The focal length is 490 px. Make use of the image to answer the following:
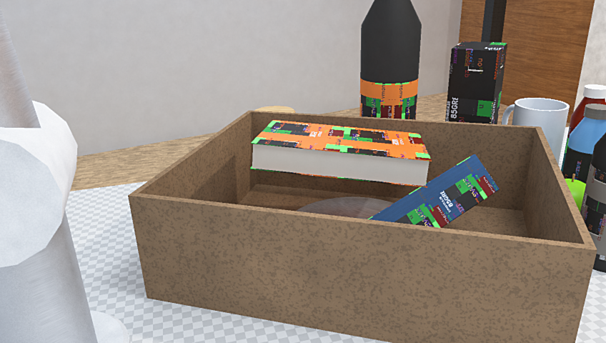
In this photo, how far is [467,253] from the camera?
390 millimetres

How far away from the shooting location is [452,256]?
39.4 centimetres

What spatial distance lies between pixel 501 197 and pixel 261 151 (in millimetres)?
344

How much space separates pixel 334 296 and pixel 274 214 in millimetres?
94

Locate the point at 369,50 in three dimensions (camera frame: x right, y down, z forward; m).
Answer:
(0.096, -0.176, 0.712)

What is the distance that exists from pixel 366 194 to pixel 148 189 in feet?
1.11

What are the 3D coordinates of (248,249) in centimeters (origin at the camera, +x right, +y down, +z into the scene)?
(-5.0, 7.1, 45.2)

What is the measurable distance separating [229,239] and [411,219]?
19.0 centimetres

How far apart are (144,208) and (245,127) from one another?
0.27m

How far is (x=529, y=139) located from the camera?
62.6 centimetres

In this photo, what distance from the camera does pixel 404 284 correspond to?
41.8 cm

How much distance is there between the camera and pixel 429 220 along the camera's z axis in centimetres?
51.4

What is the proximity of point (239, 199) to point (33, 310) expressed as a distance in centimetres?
38.6

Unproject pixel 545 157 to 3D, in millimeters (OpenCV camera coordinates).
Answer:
(267, -15, 540)

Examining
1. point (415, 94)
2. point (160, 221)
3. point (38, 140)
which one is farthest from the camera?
point (415, 94)

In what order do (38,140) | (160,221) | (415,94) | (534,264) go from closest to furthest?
(38,140), (534,264), (160,221), (415,94)

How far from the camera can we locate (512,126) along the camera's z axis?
0.63 m

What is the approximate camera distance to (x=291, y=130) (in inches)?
23.86

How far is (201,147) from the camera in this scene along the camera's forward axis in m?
0.59

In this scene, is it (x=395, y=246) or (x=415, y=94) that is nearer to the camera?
(x=395, y=246)

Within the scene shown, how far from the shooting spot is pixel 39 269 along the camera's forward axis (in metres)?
0.34

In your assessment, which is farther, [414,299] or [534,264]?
[414,299]
